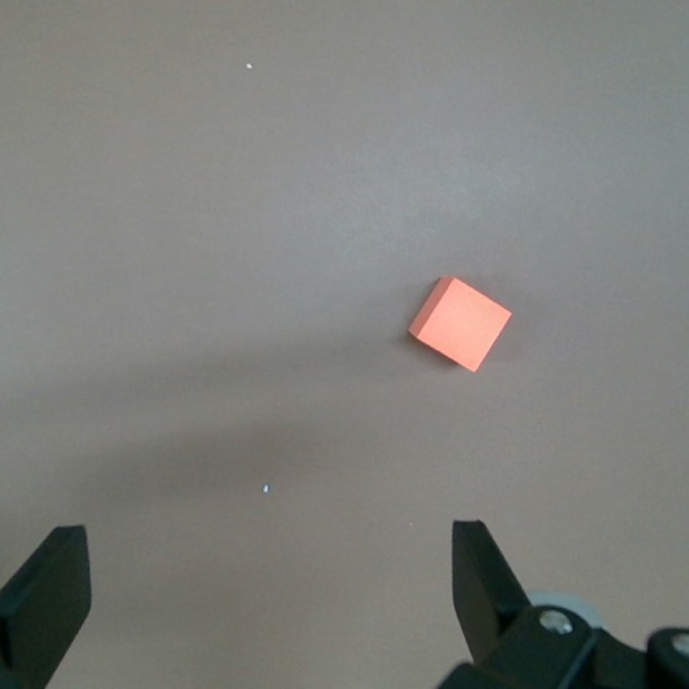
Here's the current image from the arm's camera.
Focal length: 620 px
Prompt: distance left right from fingers to the orange cube located at x=458, y=321 in millimeters?
Response: right: 141

Prompt: What is the depth gap between the gripper fingertips and the orange cube located at x=458, y=321, along the approach direction only in millimeters?
Response: 371

